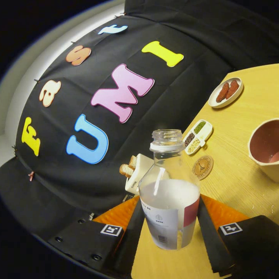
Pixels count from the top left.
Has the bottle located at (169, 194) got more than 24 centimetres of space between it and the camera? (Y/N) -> N
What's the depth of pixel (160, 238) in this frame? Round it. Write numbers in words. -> Eleven centimetres
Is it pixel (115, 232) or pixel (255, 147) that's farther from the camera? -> Pixel (255, 147)
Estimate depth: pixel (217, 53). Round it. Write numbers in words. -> Sixty-six centimetres
